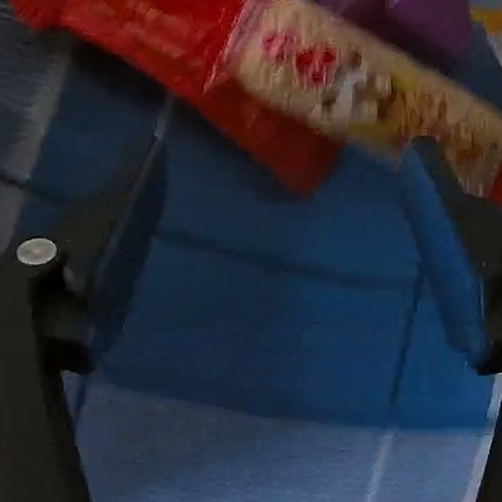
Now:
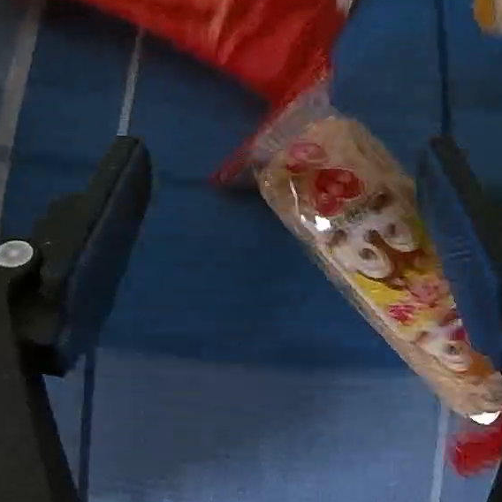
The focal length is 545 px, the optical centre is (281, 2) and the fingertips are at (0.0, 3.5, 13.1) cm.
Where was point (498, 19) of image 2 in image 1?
[488, 145]
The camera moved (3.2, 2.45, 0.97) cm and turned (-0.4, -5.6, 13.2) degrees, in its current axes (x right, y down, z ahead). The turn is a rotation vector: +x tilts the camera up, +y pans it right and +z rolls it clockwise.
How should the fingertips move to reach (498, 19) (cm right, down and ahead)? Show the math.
Match in image 1: (488, 145)
Lens distortion: too large to triangulate
Estimated depth: about 14.2 cm
Right of the camera: about 6.0 cm
Down from the camera: about 0.5 cm
Offset = (right, down, depth) - fingertips = (6.0, 0.5, 14.2) - (0.0, 3.5, 13.1) = (6.0, -3.0, 1.1) cm
Would the fingertips close on that exact spot? no
